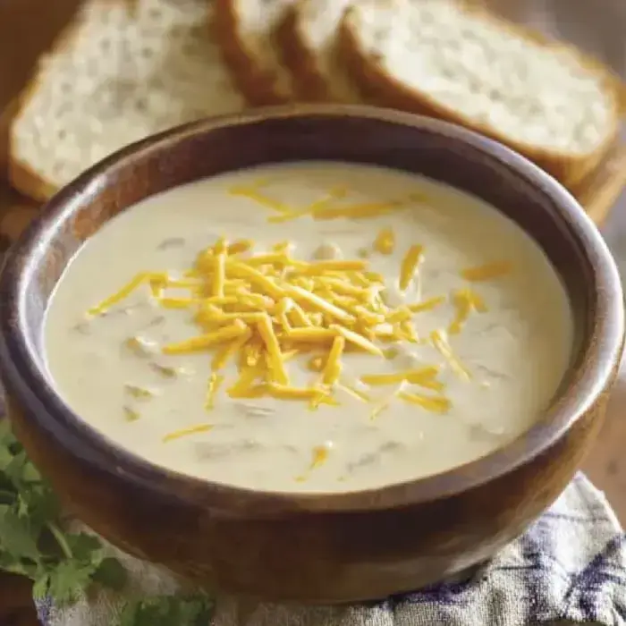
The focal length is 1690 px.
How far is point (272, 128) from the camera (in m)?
0.477
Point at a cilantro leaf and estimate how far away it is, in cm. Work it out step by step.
Pixel: (168, 612)
Edge pixels: (120, 615), (212, 609)
Size in the image = √((212 - 120)² + (615 - 609)²) = 92 px
Real size ≈ 2.2 cm
Depth = focal length · real size / size in the image = 1690 · 2.2 / 92 = 40.4 cm
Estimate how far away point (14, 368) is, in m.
0.396
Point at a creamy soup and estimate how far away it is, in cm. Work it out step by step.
Pixel: (309, 327)
Edge pixels: (45, 331), (571, 327)
Size in the image = √((571 - 45)² + (331 - 327)²) = 526 px
Real size ≈ 13.3 cm
Depth = focal length · real size / size in the image = 1690 · 13.3 / 526 = 42.7 cm
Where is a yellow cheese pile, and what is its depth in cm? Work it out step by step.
Pixel: (307, 314)
Edge pixels: (96, 307), (482, 310)
Size in the image = √((482 - 96)² + (310 - 307)²) = 386 px
Real size ≈ 9.8 cm
Depth = focal length · real size / size in the image = 1690 · 9.8 / 386 = 42.9 cm
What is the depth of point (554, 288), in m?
0.443
